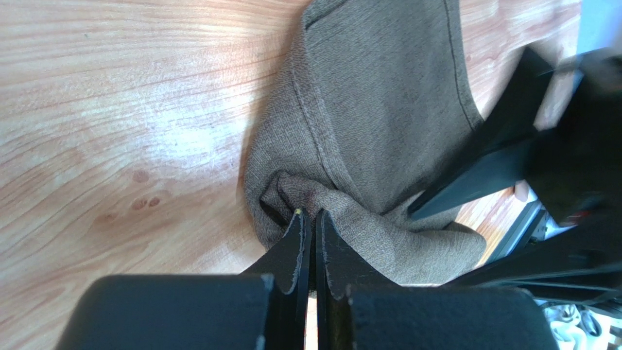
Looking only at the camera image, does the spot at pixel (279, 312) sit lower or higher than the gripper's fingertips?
Lower.

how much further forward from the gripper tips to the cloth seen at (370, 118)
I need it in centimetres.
7.6 cm.

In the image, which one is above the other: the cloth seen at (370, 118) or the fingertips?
The cloth seen at (370, 118).

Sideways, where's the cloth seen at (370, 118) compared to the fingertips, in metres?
Right by 0.035 m.

